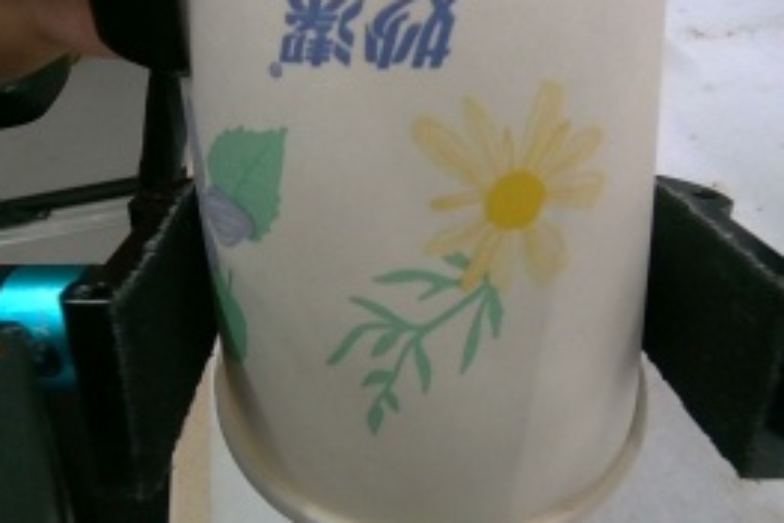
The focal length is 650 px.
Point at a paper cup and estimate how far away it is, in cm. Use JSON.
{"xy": [426, 31], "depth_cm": 6.5}
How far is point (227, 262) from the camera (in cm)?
8.6
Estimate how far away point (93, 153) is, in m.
1.717
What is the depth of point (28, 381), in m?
0.065
